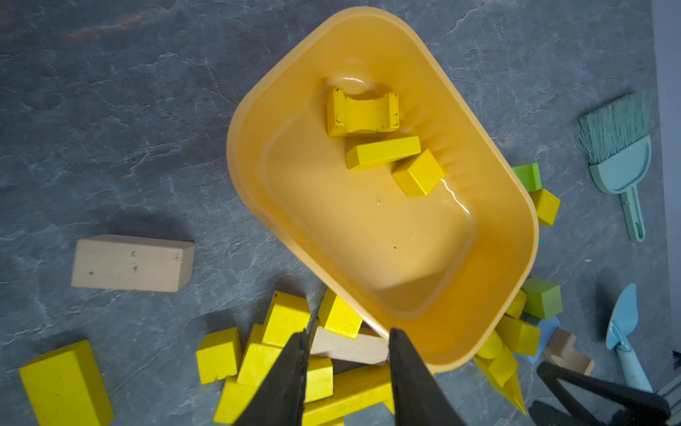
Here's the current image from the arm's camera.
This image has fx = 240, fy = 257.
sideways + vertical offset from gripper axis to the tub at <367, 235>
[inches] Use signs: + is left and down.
[-0.9, 1.5]
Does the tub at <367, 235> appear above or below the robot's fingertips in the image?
above
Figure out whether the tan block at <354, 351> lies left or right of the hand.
right
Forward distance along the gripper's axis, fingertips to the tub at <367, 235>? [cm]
13.4
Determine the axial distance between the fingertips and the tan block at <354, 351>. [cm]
7.7
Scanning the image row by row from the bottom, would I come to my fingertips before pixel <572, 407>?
no
